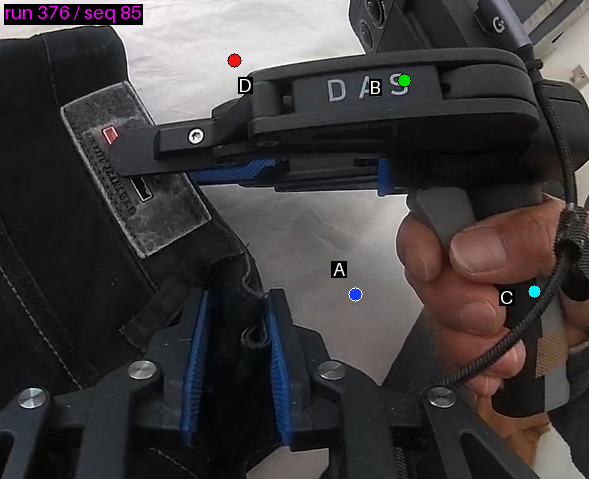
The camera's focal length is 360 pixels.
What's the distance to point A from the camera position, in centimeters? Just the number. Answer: 23.7
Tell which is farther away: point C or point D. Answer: point D
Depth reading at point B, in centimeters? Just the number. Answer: 8.4
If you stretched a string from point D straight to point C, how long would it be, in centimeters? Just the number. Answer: 25.8
